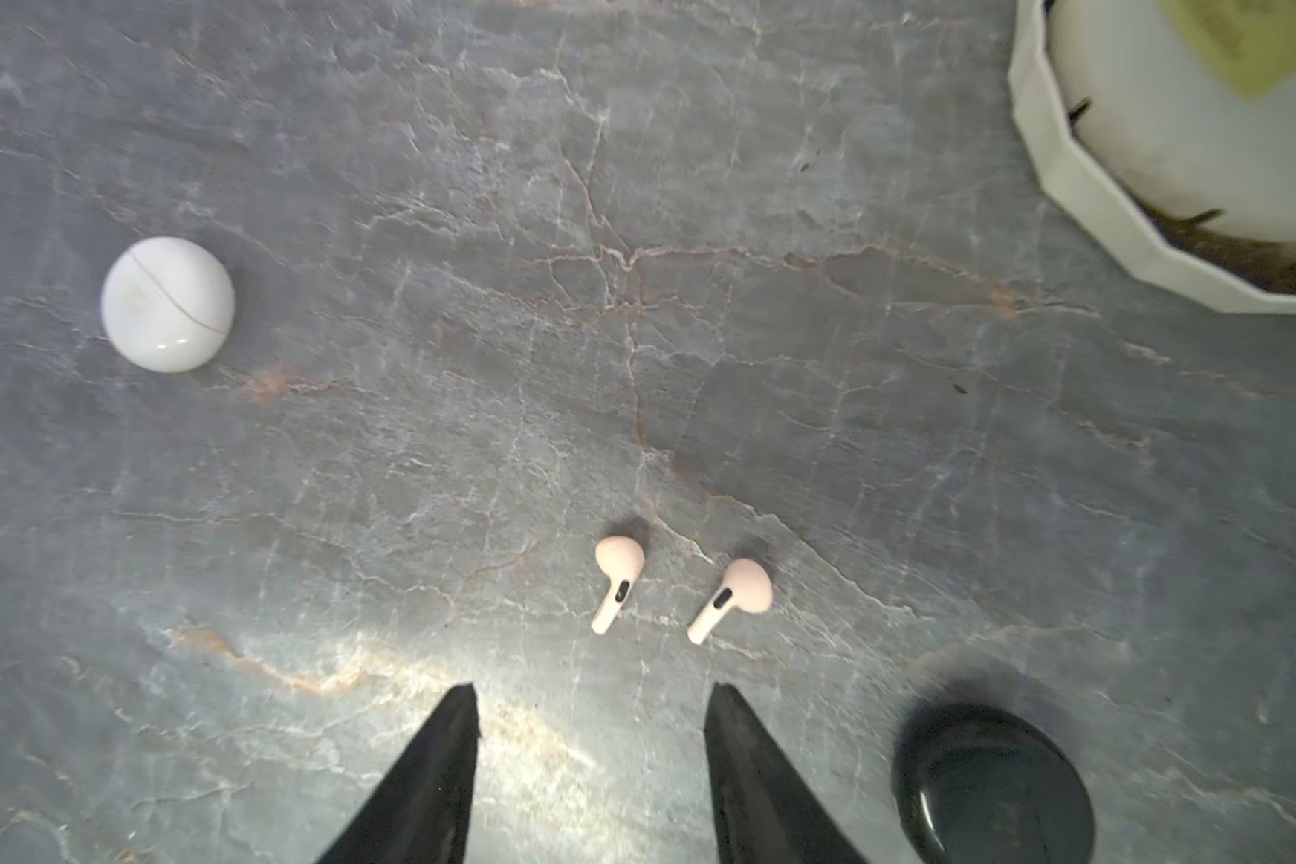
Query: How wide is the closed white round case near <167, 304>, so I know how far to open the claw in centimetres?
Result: 5.1
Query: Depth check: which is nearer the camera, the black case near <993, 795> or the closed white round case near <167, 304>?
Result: black case
